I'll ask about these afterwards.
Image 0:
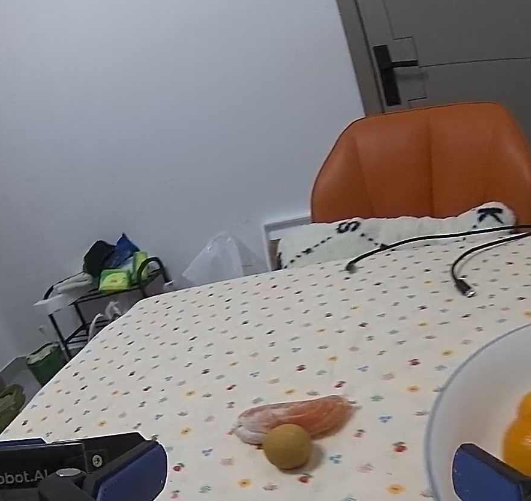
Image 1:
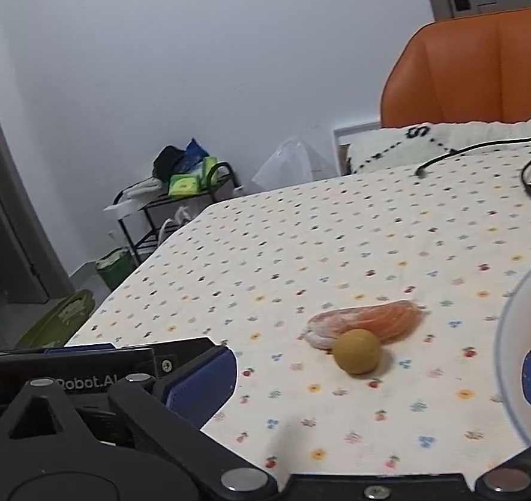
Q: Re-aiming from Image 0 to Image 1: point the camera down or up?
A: down
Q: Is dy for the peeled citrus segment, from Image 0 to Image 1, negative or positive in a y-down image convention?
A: negative
